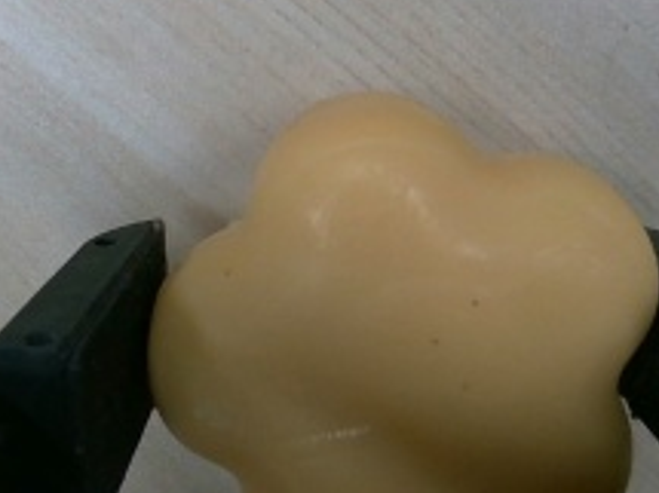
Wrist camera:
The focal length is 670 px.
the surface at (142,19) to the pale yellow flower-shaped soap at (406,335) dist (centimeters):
6.8
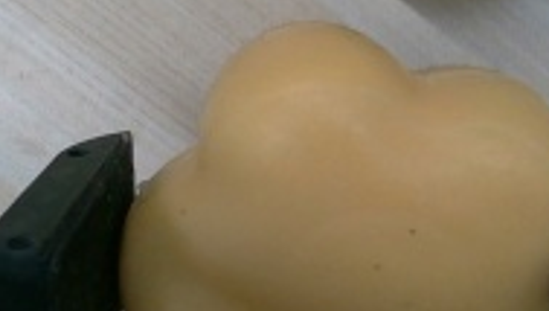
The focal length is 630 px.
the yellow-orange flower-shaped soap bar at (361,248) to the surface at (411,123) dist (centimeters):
1.6
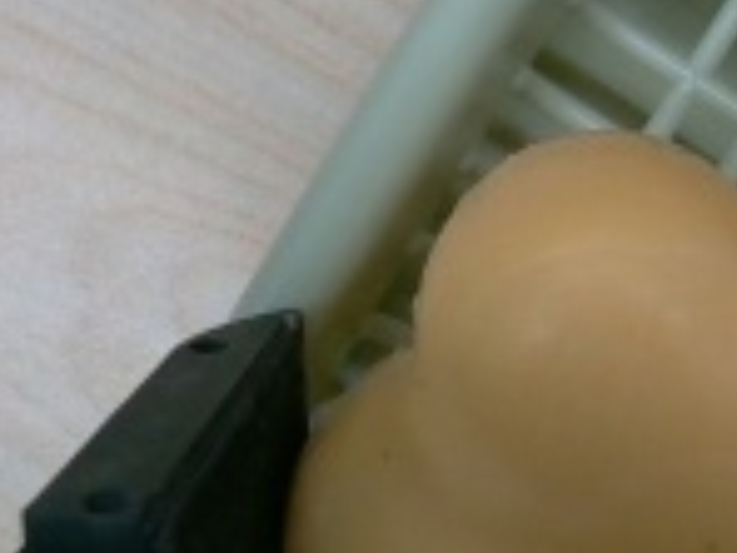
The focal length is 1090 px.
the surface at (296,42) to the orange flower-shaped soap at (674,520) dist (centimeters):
8.3
